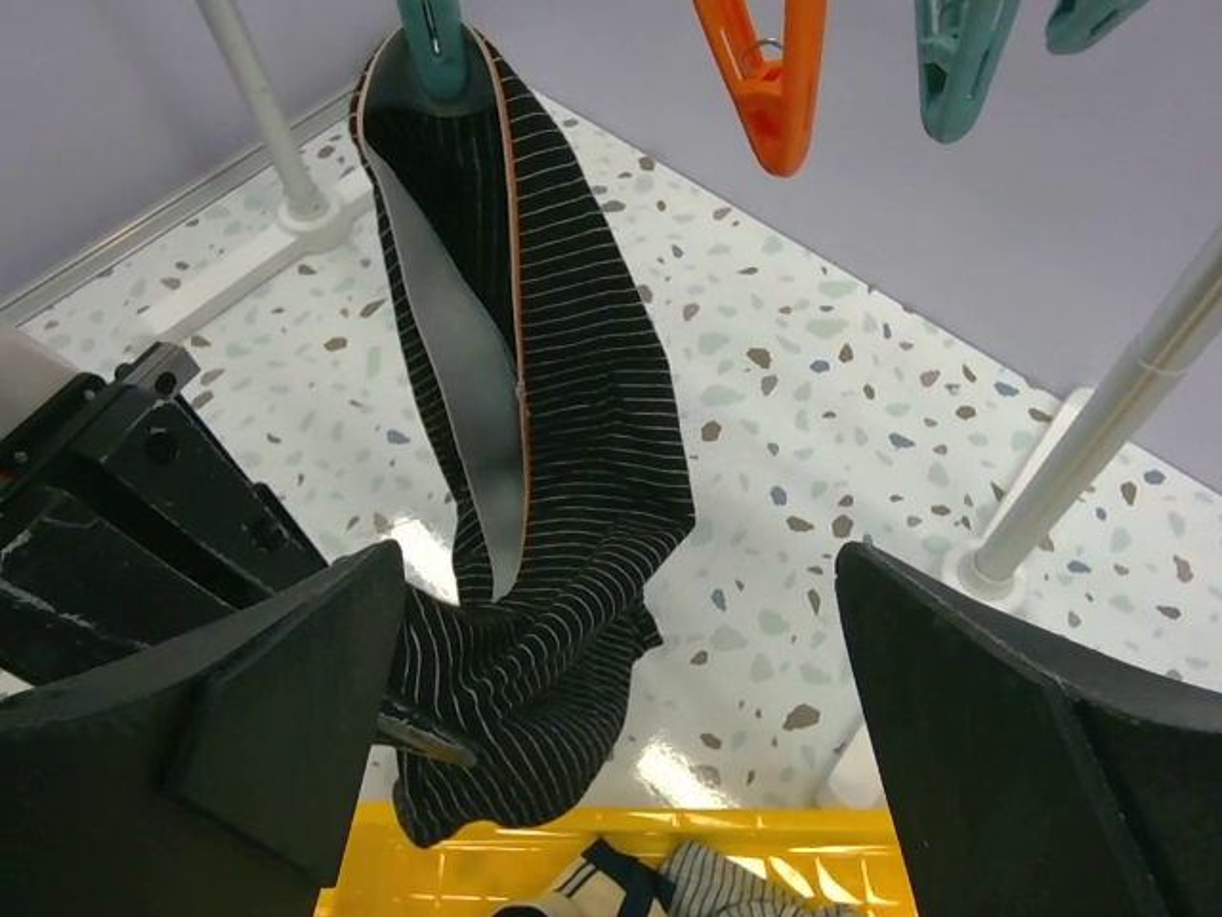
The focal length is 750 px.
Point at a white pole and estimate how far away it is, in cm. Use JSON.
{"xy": [1186, 323], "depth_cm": 27.5}
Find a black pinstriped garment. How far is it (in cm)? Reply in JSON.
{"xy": [524, 669], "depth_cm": 22.3}
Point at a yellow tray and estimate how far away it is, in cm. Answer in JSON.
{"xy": [837, 858], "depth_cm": 43.6}
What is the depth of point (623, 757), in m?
0.47
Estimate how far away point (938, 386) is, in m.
0.59
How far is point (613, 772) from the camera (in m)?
0.46
